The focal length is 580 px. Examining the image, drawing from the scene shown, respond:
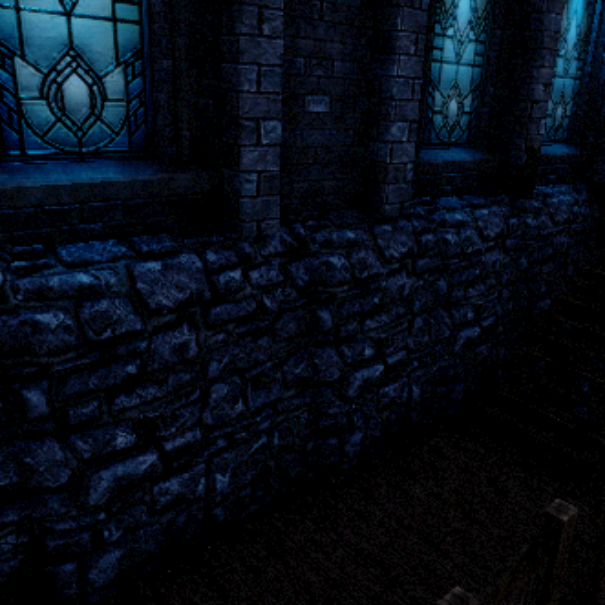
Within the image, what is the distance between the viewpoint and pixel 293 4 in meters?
5.86

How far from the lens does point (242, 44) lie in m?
5.24

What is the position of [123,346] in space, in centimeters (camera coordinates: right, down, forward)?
(-147, 36, 518)

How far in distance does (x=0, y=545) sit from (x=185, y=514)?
1.52 metres

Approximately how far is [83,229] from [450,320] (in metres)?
4.89

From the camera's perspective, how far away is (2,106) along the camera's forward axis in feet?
15.6

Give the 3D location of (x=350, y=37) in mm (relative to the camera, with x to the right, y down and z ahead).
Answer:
(557, -2955, 6401)

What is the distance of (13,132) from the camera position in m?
4.85

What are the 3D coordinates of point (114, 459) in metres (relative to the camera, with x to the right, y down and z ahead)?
(-1.59, 1.36, 5.37)

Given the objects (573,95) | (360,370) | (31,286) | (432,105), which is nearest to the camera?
(31,286)

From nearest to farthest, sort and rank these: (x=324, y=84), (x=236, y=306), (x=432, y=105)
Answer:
1. (x=236, y=306)
2. (x=324, y=84)
3. (x=432, y=105)

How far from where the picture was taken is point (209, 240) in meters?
5.91

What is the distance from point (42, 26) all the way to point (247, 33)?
1600 millimetres

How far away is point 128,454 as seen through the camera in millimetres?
5445

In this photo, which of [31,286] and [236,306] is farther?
[236,306]

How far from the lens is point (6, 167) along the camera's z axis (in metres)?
4.88

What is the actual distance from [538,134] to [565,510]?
6.89 metres

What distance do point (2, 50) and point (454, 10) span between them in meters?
5.38

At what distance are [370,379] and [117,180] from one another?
367 centimetres

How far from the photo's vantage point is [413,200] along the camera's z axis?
7878 millimetres

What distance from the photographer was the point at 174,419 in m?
5.69
